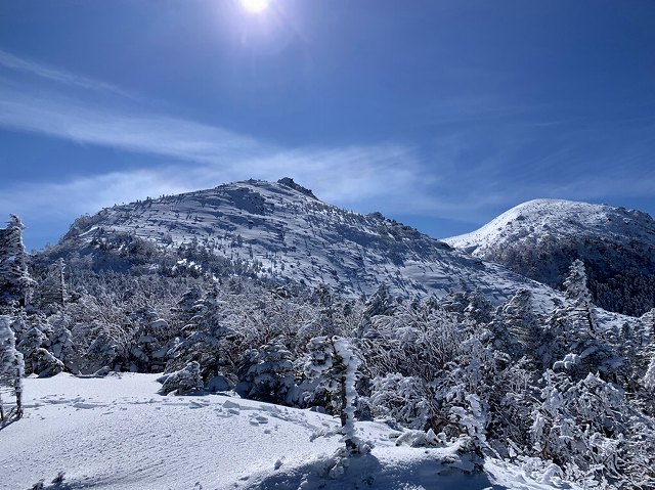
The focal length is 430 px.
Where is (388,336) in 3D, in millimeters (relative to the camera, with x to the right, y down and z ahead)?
(2805, 4195, 19672)

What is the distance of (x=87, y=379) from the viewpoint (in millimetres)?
19750

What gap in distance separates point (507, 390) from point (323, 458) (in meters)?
12.0

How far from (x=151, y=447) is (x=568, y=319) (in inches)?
864

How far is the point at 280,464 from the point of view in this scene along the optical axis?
6777mm

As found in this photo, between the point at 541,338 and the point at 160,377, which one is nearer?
the point at 160,377

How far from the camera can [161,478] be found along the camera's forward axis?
753 centimetres

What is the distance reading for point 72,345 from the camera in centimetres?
2773

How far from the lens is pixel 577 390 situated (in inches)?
524

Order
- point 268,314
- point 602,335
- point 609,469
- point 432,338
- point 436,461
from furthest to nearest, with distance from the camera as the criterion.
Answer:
point 268,314 > point 602,335 > point 432,338 > point 609,469 > point 436,461

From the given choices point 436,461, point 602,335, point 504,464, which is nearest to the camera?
point 436,461

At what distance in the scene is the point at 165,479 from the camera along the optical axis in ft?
24.6

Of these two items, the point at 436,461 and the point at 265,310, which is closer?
the point at 436,461

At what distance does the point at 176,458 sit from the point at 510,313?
2768 centimetres

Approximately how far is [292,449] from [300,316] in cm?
1972

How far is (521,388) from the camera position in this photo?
16078mm

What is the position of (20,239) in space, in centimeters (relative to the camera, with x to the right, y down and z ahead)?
(-1958, -33, 2728)

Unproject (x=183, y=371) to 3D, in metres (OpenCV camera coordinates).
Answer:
(-5.09, 4.50, 15.13)

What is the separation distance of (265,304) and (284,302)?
2949 mm

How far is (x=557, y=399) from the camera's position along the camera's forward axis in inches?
448

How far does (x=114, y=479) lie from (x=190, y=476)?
4.87 feet

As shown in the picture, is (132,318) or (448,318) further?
(132,318)

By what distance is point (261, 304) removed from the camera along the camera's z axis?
35906 mm
